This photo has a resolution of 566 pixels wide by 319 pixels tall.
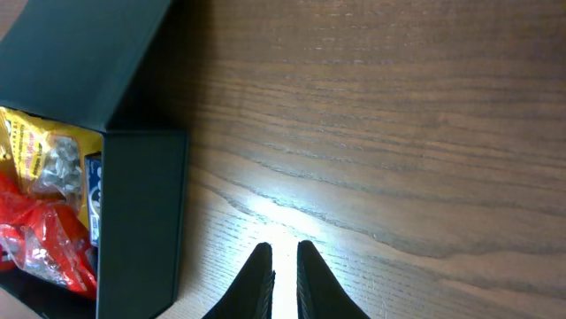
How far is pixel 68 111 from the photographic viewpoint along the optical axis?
0.21m

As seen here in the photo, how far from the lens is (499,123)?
0.16 meters

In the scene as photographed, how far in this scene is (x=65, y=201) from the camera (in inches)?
10.21

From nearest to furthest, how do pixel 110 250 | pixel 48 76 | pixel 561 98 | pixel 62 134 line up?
pixel 561 98, pixel 110 250, pixel 48 76, pixel 62 134

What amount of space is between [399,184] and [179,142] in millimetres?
184

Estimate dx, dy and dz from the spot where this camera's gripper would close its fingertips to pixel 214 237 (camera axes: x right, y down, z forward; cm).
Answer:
(-6.0, 3.7, 16.8)

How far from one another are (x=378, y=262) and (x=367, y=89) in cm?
12.1

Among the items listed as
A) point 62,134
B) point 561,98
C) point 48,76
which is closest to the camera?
point 561,98

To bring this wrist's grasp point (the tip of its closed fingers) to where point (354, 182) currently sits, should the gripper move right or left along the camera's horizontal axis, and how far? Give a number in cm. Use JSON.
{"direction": "right", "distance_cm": 5.2}

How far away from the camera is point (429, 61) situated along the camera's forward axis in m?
0.17

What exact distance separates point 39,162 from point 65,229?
0.07 metres

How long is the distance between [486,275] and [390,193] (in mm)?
73

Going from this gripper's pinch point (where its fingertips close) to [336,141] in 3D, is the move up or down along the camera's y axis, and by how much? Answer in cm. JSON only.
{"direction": "up", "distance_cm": 4.7}

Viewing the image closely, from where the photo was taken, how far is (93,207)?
23.2 cm

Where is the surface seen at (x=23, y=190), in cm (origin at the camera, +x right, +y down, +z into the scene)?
(-25.5, 3.2, 28.1)

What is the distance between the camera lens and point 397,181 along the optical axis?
0.19m

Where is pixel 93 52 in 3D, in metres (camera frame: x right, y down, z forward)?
(-0.149, -0.084, 0.226)

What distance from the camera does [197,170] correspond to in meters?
0.26

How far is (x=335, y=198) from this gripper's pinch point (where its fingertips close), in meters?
0.12

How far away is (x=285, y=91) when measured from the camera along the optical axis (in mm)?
218

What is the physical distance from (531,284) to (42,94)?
366 mm

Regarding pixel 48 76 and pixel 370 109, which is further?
pixel 48 76

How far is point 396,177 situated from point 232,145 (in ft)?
0.43

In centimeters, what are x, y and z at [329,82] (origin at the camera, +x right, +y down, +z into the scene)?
(3.5, -5.3, 20.3)

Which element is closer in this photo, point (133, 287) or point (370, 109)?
point (370, 109)

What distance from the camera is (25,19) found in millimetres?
282
